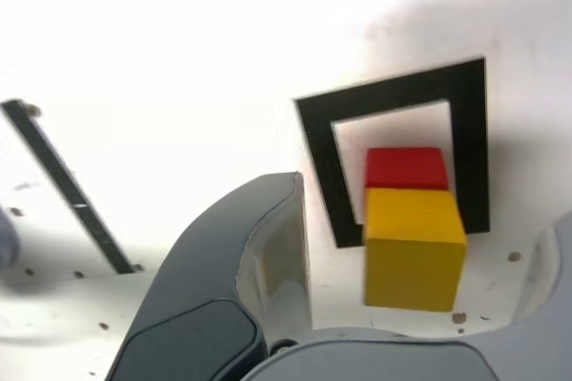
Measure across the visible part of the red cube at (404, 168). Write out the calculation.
Real size: about 3.9 cm
Edge pixels: (366, 168), (445, 168)
Size in pixels = 445 - 366 = 79 px
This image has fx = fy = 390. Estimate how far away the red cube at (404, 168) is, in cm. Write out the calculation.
Distance from the camera = focal length * real size / size in pixels = 390 * 3.9 / 79 = 19.3 cm
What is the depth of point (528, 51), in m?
0.180
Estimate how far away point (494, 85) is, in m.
0.191
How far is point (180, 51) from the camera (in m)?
0.208
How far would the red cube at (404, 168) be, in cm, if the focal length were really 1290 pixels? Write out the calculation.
Distance from the camera = focal length * real size / size in pixels = 1290 * 3.9 / 79 = 63.7 cm
